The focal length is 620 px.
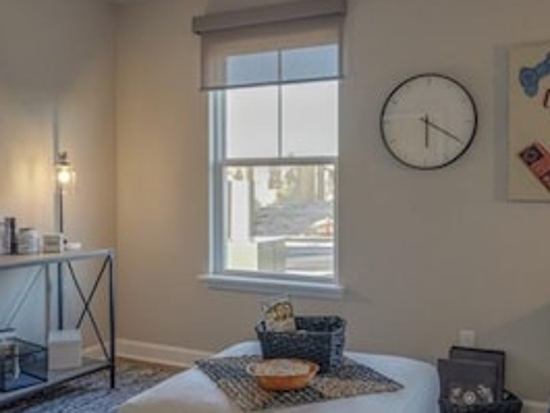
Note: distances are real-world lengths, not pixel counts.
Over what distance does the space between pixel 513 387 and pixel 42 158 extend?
3065 mm

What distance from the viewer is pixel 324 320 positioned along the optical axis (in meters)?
2.56

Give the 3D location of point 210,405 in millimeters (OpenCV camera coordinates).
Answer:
(-217, 672, 2090)

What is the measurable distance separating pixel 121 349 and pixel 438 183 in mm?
2536

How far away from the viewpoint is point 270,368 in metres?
2.22

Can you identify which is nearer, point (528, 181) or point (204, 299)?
point (528, 181)

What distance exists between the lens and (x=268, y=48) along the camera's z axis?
389 cm

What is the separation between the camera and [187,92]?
4193 millimetres

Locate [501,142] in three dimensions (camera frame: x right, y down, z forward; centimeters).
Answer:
(121, -34, 330)

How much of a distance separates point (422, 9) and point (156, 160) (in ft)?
6.64

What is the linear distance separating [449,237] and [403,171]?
453 millimetres

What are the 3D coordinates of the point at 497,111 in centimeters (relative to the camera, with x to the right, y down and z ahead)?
(119, -51, 330)

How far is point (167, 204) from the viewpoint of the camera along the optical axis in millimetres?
4284

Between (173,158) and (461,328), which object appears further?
(173,158)

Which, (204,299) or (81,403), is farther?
(204,299)

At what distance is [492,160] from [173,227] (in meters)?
2.13

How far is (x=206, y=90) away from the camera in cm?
410

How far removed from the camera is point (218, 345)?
13.5 ft

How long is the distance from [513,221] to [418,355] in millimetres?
921

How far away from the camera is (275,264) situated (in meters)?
4.00

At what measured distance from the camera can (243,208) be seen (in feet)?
13.6
